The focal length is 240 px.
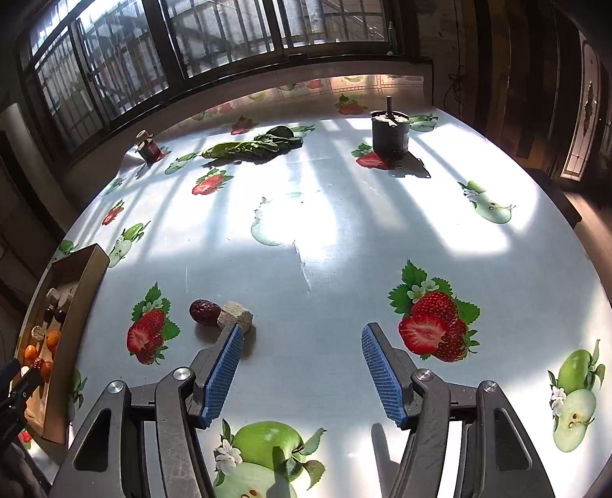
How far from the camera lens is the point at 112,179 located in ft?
4.194

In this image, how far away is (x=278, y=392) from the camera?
0.148 meters

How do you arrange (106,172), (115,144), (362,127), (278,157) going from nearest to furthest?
(278,157) → (362,127) → (115,144) → (106,172)

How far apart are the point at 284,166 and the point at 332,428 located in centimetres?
33.7

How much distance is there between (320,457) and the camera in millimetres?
112

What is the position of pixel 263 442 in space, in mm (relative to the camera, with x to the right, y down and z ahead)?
(-28, 130, 123)

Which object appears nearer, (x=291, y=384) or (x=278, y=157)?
(x=291, y=384)

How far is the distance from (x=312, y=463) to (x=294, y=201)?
26.3 centimetres

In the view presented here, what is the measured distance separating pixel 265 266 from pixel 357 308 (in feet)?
0.312

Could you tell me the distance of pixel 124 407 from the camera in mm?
48

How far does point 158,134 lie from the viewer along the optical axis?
23.42 inches

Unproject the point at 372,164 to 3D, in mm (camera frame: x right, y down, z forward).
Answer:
(95, -122, 324)

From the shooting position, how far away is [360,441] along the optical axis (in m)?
0.116

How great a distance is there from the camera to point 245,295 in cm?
20.8

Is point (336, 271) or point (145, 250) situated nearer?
point (336, 271)

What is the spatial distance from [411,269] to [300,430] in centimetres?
15.6

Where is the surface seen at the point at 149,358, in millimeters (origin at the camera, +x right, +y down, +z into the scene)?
(-148, 101, 175)

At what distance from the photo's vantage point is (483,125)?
0.894 metres

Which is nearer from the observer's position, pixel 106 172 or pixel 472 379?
pixel 472 379

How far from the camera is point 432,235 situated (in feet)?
0.719

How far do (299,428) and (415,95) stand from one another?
66.6 centimetres

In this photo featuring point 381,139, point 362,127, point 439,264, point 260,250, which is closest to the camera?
point 439,264

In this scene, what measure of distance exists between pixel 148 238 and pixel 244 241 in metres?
0.171
